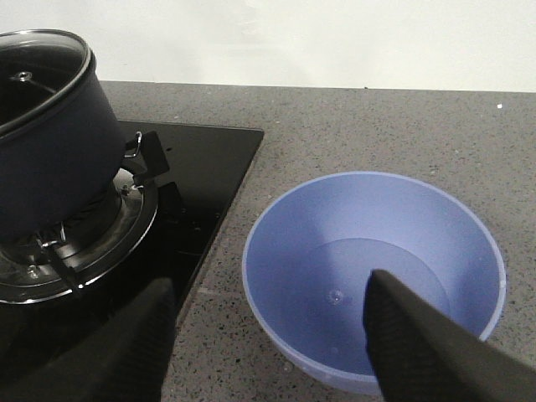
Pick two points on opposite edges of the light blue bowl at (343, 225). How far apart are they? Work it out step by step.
Actual size ≈ 14.3 cm
Edges: (263, 327), (478, 218)
Size in the image = sqrt((478 - 263)^2 + (327 - 218)^2) = 241 px
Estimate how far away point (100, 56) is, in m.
0.585
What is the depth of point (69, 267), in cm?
33.0
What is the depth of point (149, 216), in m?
0.378
